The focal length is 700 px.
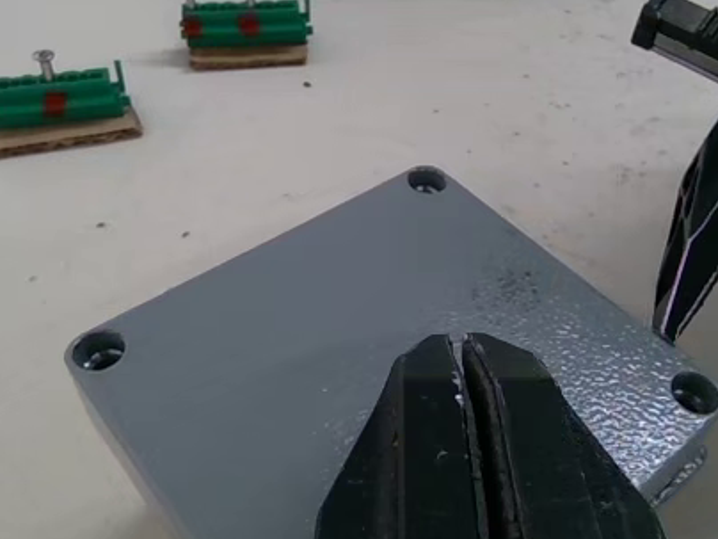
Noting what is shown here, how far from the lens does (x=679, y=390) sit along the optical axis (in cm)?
10.8

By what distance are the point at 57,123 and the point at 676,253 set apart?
191 mm

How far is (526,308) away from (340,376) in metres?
0.034

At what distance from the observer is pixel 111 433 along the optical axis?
104mm

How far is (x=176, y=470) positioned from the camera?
0.326 feet

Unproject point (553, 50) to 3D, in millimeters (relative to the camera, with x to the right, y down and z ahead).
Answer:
(79, -88, 282)

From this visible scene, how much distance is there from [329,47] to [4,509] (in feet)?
0.656

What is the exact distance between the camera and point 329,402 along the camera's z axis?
10.8 centimetres

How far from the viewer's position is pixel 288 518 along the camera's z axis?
0.094 m

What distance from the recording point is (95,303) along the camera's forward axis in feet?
0.601

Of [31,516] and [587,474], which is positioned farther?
[31,516]

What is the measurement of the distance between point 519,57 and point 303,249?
0.183 metres

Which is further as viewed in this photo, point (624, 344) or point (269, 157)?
point (269, 157)

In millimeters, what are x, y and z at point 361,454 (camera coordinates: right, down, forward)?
(0, 19, 72)

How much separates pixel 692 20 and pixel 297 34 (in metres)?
0.150

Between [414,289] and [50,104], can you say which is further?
[50,104]

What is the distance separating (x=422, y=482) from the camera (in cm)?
6.5

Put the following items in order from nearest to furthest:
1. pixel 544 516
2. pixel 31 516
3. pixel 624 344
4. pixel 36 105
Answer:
pixel 544 516, pixel 624 344, pixel 31 516, pixel 36 105

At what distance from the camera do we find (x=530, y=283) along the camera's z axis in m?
0.122

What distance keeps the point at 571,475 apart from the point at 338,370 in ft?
0.174

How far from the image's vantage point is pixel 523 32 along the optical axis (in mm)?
292

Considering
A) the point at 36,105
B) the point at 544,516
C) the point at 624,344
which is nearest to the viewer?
the point at 544,516

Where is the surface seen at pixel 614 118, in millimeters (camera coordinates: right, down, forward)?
(92, -55, 251)
